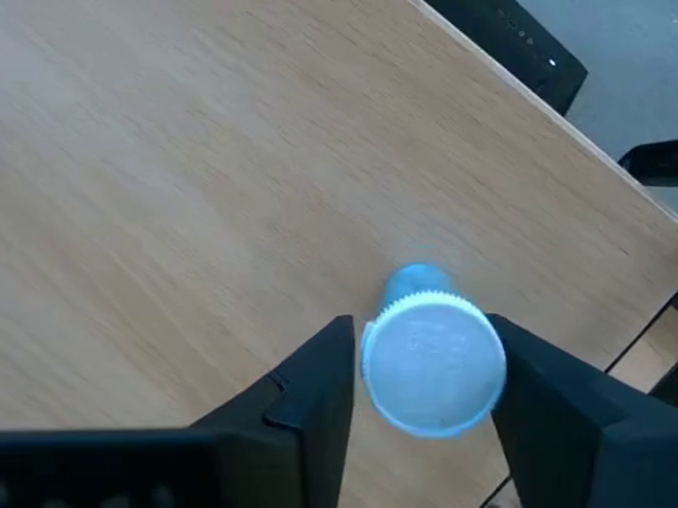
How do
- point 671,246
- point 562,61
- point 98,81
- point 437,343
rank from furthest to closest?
point 562,61
point 98,81
point 671,246
point 437,343

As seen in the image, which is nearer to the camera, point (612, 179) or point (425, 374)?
point (425, 374)

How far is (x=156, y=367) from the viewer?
0.516 ft

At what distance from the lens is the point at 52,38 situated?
152 mm

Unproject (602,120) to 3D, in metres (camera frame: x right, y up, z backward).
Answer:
(0.608, 0.309, -0.998)

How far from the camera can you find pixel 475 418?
0.262 feet

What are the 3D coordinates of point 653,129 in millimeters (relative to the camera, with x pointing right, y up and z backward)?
(728, 291, -990)

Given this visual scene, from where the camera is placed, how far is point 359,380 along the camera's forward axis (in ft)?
0.480

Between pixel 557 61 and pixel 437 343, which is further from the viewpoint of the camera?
pixel 557 61

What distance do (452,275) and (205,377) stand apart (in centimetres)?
8.8

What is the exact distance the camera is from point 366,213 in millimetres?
146

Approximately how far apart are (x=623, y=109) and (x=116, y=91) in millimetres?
1146

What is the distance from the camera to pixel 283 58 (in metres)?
0.144

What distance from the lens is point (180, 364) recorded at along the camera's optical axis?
15.6 cm

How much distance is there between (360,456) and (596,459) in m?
0.106

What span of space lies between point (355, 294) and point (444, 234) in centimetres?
3.4

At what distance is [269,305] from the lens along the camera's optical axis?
154mm
